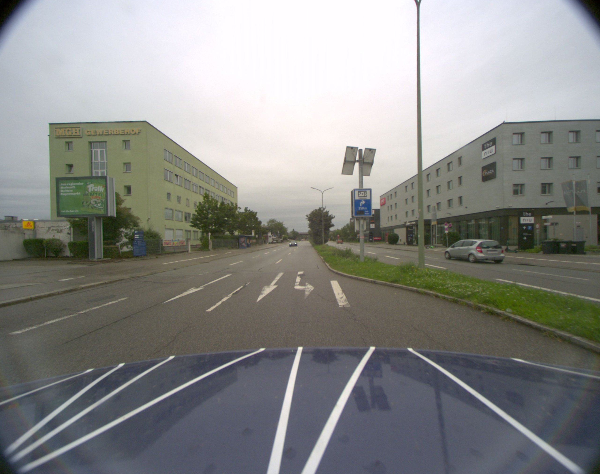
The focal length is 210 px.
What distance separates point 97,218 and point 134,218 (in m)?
4.51

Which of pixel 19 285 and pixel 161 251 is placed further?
pixel 161 251

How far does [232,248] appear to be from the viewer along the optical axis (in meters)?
37.5

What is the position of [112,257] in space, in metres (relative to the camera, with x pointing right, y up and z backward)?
(-14.22, -1.59, -16.22)

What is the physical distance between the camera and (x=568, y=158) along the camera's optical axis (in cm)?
2580

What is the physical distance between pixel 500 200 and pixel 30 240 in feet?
156

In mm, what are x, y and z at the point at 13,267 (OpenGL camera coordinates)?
(-17924, -1900, -13424)

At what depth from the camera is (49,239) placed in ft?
58.9

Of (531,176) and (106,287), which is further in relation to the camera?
(531,176)

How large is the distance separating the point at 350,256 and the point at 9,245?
83.5 feet

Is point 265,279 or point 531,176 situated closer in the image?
point 265,279

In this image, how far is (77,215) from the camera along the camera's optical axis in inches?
592

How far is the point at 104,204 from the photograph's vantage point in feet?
48.9

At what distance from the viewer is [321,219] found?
43.8 meters

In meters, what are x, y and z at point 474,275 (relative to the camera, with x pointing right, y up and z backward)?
(7.41, -1.66, -8.99)

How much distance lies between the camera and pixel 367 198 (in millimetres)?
11294

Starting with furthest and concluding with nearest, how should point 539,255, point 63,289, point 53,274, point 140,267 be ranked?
point 539,255 → point 140,267 → point 53,274 → point 63,289

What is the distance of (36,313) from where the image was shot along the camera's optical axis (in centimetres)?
569

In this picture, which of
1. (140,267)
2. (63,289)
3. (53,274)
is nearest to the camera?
(63,289)

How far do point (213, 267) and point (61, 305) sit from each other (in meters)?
8.62

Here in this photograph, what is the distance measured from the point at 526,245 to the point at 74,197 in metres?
36.2

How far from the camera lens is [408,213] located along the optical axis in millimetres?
52406

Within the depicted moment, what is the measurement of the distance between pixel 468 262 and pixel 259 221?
160ft
